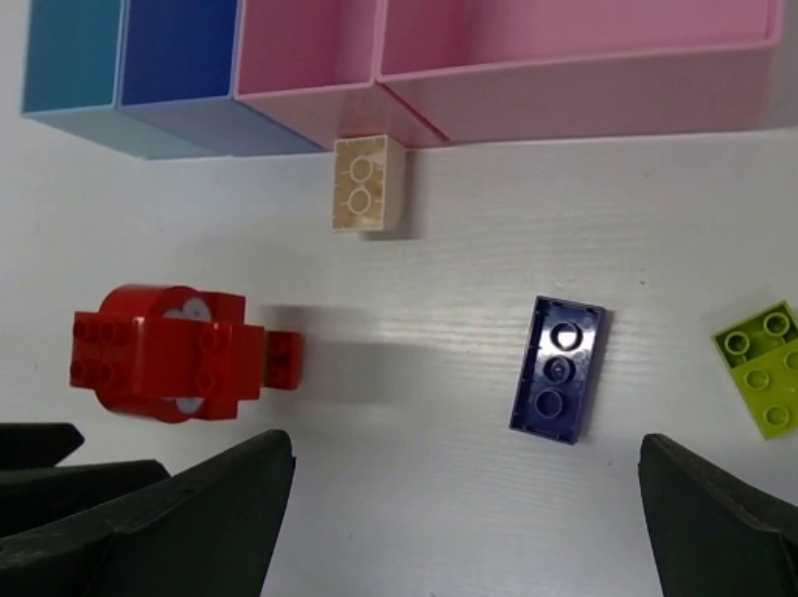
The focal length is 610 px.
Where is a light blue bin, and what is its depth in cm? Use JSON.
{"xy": [92, 129], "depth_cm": 33.5}
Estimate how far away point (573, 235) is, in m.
0.289
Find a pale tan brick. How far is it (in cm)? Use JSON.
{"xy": [367, 182], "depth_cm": 30.7}
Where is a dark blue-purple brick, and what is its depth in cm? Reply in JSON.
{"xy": [559, 370], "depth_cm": 28.4}
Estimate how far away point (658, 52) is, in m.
0.206
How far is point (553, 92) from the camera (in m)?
0.242
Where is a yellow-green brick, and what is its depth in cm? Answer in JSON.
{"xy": [778, 369], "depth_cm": 23.9}
